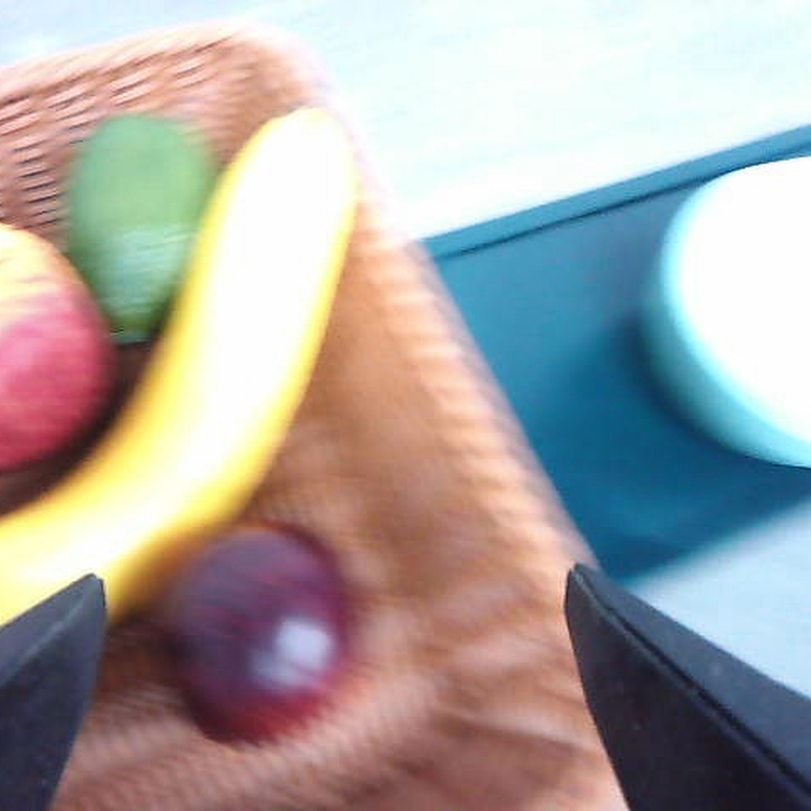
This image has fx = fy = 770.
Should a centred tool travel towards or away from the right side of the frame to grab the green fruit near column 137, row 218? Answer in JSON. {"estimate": "away from"}
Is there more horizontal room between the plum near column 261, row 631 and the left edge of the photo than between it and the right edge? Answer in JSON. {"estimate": "no"}
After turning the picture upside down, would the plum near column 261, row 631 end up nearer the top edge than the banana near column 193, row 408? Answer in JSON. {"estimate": "yes"}
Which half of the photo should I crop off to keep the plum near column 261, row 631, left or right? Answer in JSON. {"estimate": "right"}
